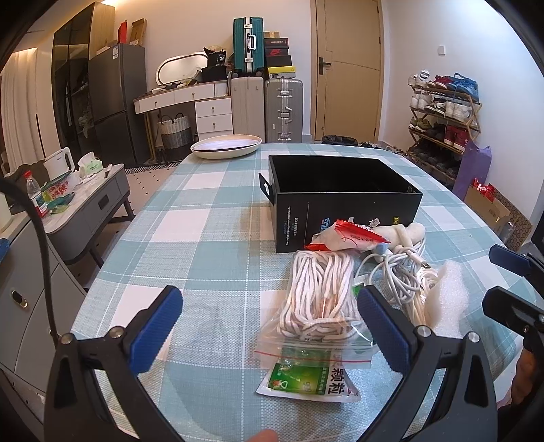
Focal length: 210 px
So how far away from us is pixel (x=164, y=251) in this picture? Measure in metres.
0.230
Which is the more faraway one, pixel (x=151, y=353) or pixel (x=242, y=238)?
pixel (x=242, y=238)
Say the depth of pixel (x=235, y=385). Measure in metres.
0.116
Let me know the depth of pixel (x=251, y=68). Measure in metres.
1.471
